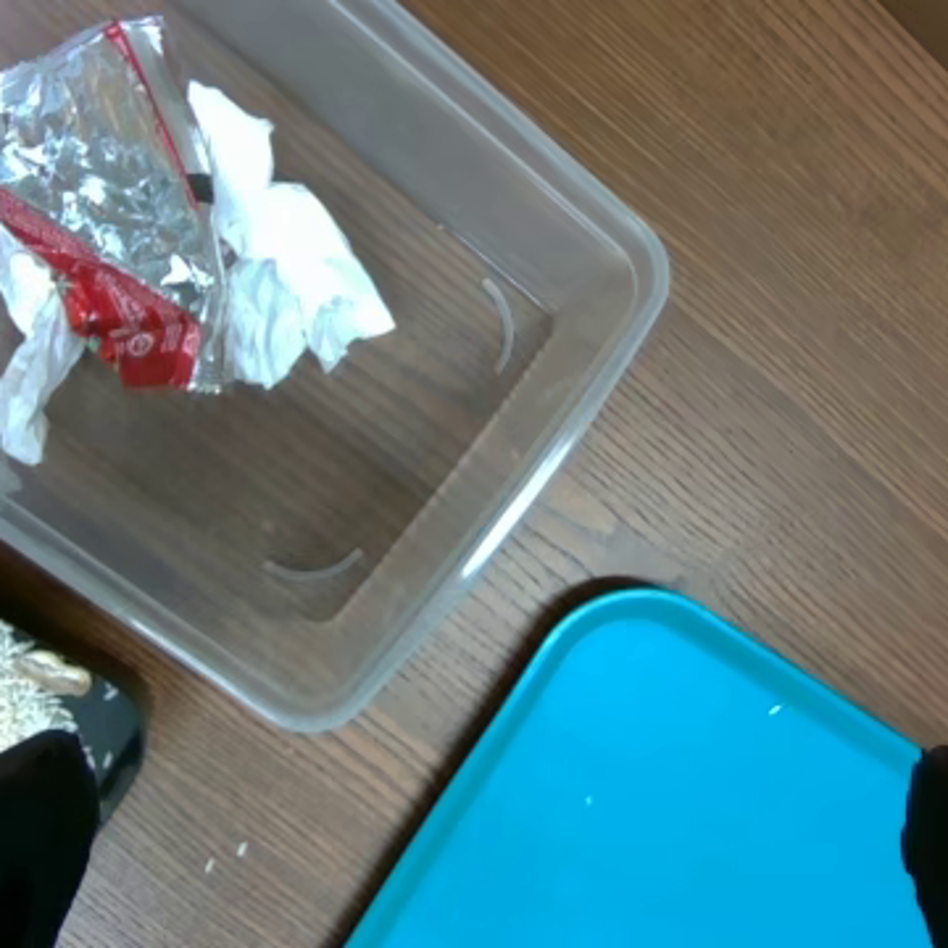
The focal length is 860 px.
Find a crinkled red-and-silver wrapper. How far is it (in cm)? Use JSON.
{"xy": [69, 130], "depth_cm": 27.1}
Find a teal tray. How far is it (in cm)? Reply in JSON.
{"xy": [667, 812], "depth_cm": 36.5}
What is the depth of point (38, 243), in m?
0.272
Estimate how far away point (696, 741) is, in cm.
36.7
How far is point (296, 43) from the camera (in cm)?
31.4
